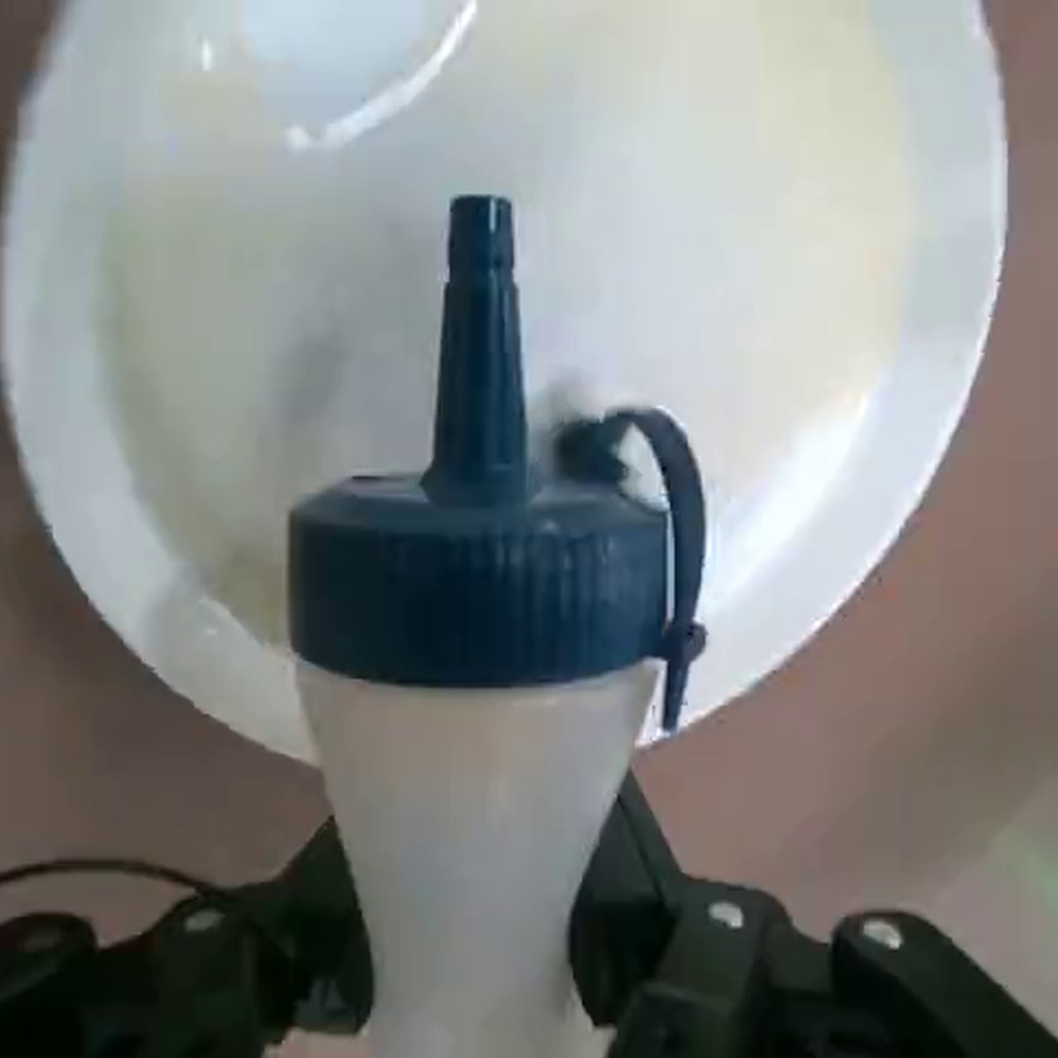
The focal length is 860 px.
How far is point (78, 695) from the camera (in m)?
0.17
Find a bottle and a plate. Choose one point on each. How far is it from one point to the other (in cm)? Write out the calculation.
Bottle: pixel (441, 770), depth ≈ 10.0 cm
Plate: pixel (754, 186), depth ≈ 16.0 cm
Gap across the image ≈ 10.7 cm
Depth gap = 16.0 - 10.0 = 6.0 cm
Distance = √(gap across the image² + depth gap²) = √(10.7² + 6.0²) = 12.3 cm
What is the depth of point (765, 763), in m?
0.26
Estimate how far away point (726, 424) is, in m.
0.19
